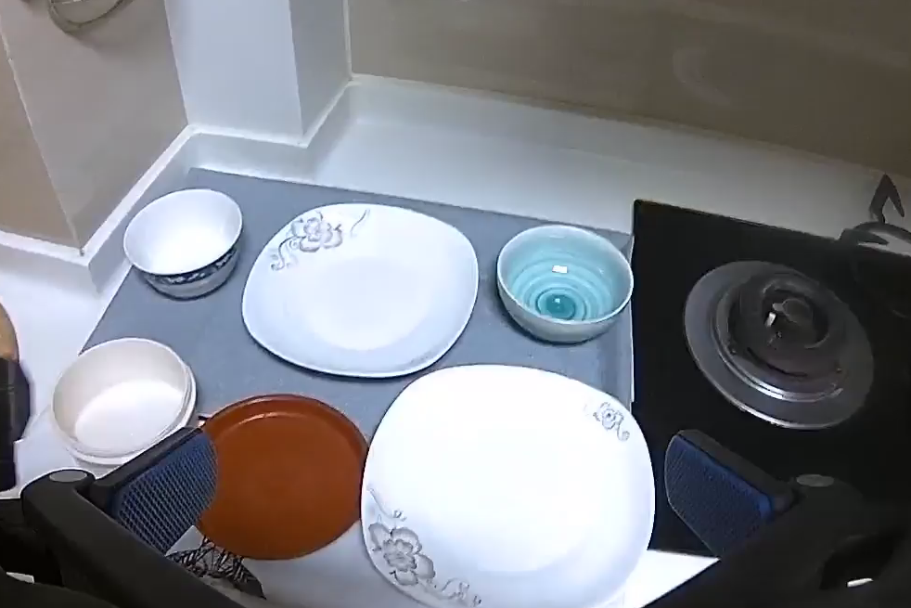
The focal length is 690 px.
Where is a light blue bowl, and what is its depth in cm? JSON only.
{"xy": [563, 279], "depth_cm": 64.6}
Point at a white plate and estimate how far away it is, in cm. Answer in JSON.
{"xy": [357, 291], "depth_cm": 63.6}
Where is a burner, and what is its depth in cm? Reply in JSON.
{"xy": [775, 342], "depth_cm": 56.6}
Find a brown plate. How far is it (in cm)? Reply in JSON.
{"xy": [289, 459], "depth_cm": 51.0}
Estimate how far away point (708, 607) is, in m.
0.061
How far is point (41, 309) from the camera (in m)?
0.612
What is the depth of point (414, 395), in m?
0.534
